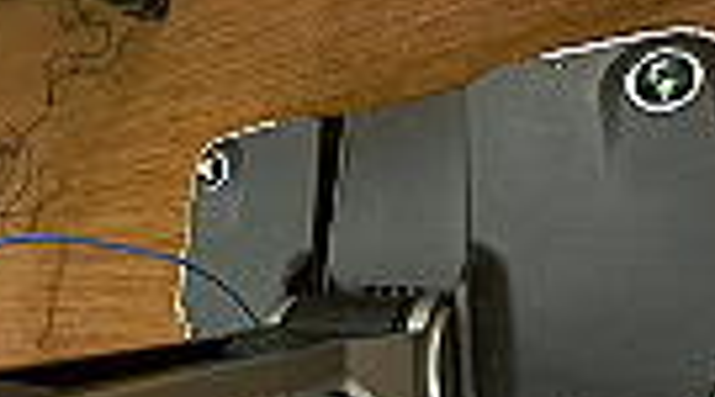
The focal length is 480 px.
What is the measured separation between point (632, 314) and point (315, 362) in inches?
10.75

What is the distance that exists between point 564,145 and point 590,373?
205 mm

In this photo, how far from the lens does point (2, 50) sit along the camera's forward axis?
1.512 m

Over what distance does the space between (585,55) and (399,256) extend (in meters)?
0.276

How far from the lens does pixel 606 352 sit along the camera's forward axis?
392 mm

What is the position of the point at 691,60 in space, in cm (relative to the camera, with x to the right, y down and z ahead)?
(27.9, -11.5, 40.2)

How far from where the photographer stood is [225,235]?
65.6cm

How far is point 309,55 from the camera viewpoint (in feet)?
2.662

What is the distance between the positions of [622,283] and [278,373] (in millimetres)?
302

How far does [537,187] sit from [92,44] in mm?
1246

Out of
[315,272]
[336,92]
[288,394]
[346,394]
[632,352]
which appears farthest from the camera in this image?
[336,92]

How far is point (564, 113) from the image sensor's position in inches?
18.07

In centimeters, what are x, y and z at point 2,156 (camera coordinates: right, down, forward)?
(-95.0, -11.3, 128.6)

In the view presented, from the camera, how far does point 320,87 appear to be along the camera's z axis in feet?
2.495

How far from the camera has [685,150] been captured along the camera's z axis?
40.0 cm

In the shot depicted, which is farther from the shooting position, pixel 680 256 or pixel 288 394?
pixel 680 256

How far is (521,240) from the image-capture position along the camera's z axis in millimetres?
444

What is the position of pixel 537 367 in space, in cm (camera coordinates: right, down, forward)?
(15.6, 14.7, 40.8)

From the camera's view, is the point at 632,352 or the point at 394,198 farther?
the point at 394,198

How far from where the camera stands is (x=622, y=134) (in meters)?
0.428

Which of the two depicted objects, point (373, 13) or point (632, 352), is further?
point (373, 13)

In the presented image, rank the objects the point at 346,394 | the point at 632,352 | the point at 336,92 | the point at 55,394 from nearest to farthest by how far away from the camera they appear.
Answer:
the point at 55,394, the point at 346,394, the point at 632,352, the point at 336,92

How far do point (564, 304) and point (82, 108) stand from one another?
113.1 centimetres
